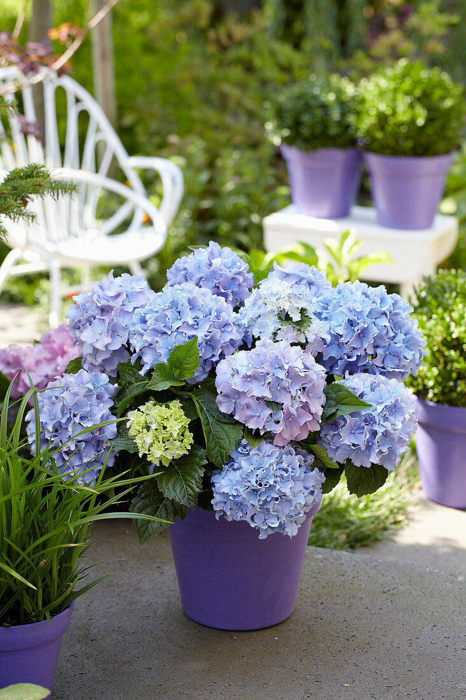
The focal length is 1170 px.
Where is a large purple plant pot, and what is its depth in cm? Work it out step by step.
Pixel: (236, 571)
Edge pixels: (174, 557), (297, 585)
Span in the image = sqrt((297 - 174)^2 + (585 - 557)^2) = 126 px
Physical span ≈ 18.0 cm
Depth = focal length * physical span / span in the image = 1170 * 18.0 / 126 = 167.1 cm
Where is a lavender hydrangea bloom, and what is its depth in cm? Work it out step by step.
Pixel: (369, 331)
Edge pixels: (318, 300), (419, 365)
Span in the image = sqrt((419 - 318)^2 + (365 - 300)^2) = 120 px
Physical span ≈ 17.1 cm
Depth = focal length * physical span / span in the image = 1170 * 17.1 / 120 = 166.7 cm
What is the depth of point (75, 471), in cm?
159.1
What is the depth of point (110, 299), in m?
1.679
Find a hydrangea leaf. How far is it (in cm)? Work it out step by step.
Pixel: (216, 427)
Edge pixels: (201, 386), (227, 460)
Span in the image = sqrt((227 - 201)^2 + (460 - 386)^2) = 78 px
Physical span ≈ 10.4 cm
Depth = focal length * physical span / span in the image = 1170 * 10.4 / 78 = 156.0 cm
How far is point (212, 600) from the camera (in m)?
1.686
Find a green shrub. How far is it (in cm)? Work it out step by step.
Pixel: (411, 111)
Edge pixels: (362, 107), (463, 113)
Span in the image = sqrt((463 - 362)^2 + (113 - 107)^2) = 101 px
Physical span ≈ 24.2 cm
Depth = focal length * physical span / span in the image = 1170 * 24.2 / 101 = 280.3 cm
